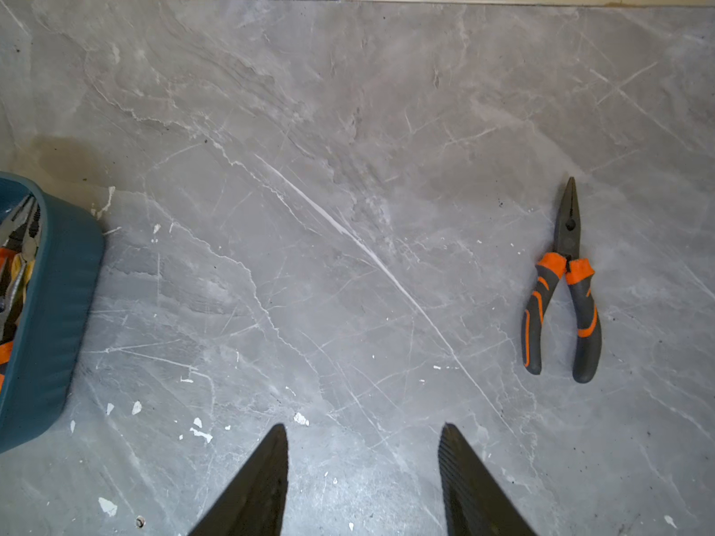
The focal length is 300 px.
Measured from the camera, is the spot at x=686, y=345 farther than the spot at x=29, y=469?
no

What is the depth value of the box at x=54, y=301?
~26.8 centimetres

Quick one: how much further out is the spot at x=247, y=106 than the spot at x=521, y=478?
~6.8 centimetres

What is the distance between the camera and the spot at x=358, y=325?
~28.5 centimetres

So how far is the spot at x=247, y=106 from the box at x=54, y=301?
~25.1 centimetres

For this image, determine the depth of the spot at x=660, y=375.
~25.6 centimetres

distance camera the spot at x=293, y=412
~28.1 centimetres

